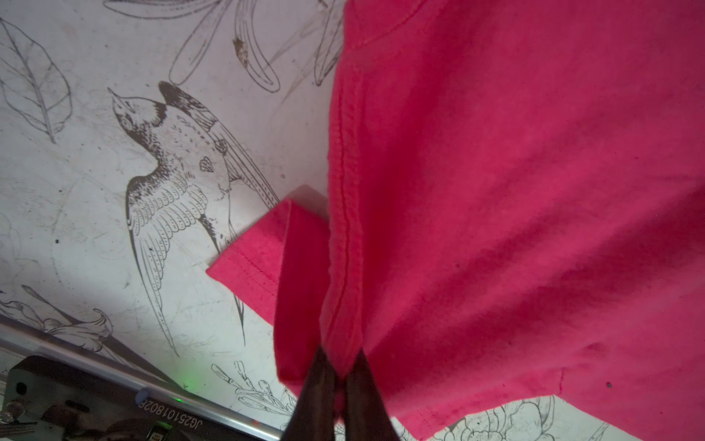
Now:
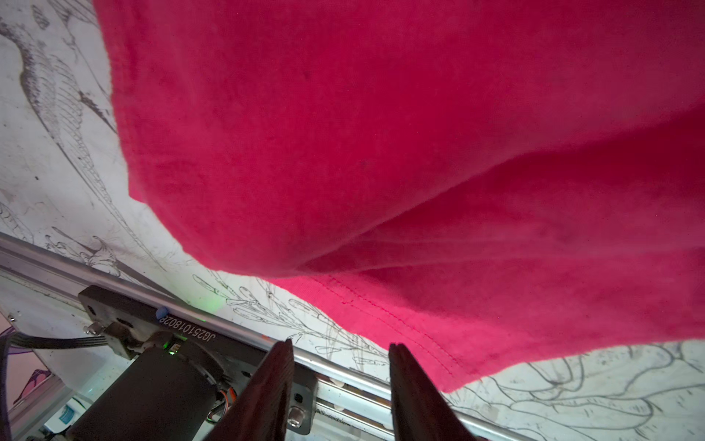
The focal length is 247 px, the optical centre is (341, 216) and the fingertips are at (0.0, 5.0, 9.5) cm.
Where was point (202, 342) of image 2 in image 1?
[191, 431]
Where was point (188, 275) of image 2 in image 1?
[205, 364]
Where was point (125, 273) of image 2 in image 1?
[108, 350]
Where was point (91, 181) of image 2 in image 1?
[147, 268]
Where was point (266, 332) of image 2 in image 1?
[262, 419]
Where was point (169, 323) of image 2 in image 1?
[150, 409]
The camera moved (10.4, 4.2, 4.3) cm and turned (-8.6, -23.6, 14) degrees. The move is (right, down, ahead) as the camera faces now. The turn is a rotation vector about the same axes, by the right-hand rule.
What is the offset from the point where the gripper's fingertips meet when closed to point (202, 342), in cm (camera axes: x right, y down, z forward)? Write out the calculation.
Match in image 1: (191, 431)
Lens distortion: small
Without the rotation = (191, 431) rotated by (8.6, 23.6, -14) degrees = (355, 369)
Parallax in x = 355 − 202 = 153 px
Pixels from centre = 355 − 341 = 14 px
Depth = (focal length × move right − pixels from centre × move ahead) / parallax = (247 × 10.4 − 14 × 4.3) / 153 = (2568.8 − 60.2) / 153 = 2508.6 / 153 = 16.4 cm
Right of the camera ≈ -9.2 cm
Down from the camera ≈ 7.8 cm
From the fingertips = (right, down, depth) − fingertips = (-9.2, 7.8, 16.4) − (0.0, 5.0, 9.5) = (-9.2, 2.8, 6.9) cm
Between the fingers? no
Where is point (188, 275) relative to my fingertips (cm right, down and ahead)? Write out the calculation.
Match in image 1: (205, 364)
Lens distortion: small
Without the rotation = (205, 364) rotated by (8.6, 23.6, -14) degrees = (351, 319)
Parallax in x = 351 − 188 = 163 px
Pixels from centre = 351 − 341 = 10 px
Depth = (focal length × move right − pixels from centre × move ahead) / parallax = (247 × 10.4 − 10 × 4.3) / 163 = (2568.8 − 43) / 163 = 2525.8 / 163 = 15.5 cm
Right of the camera ≈ -9.6 cm
Down from the camera ≈ 3.5 cm
From the fingertips = (right, down, depth) − fingertips = (-9.6, 3.5, 15.5) − (0.0, 5.0, 9.5) = (-9.6, -1.5, 6.0) cm
Between the fingers? no
